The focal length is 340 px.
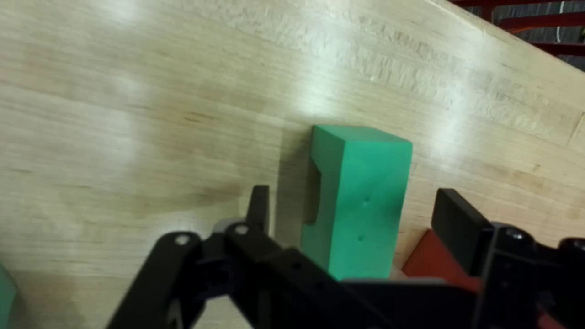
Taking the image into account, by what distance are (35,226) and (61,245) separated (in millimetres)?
14

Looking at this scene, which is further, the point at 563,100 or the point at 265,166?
the point at 563,100

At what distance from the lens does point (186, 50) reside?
148 mm

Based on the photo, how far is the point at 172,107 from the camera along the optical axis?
0.503 ft

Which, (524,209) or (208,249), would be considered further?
(524,209)

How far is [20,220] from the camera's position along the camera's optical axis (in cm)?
14.7

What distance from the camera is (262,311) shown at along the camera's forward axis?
0.323 ft

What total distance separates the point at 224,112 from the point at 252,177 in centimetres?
3.7

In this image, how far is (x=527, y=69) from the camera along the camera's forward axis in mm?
212

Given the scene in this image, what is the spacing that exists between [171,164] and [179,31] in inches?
2.38

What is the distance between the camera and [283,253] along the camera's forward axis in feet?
0.314

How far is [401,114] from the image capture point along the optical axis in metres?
0.194

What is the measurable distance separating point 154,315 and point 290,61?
125mm

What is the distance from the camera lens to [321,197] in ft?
0.540

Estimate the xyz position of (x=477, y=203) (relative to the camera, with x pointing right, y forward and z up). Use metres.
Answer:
(0.130, 0.236, -0.027)

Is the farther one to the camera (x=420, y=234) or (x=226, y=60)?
(x=420, y=234)

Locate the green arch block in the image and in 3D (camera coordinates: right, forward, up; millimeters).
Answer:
(370, 197), at (35, 149, -14)

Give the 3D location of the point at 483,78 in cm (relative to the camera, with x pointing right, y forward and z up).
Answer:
(11.6, 20.4, 5.2)
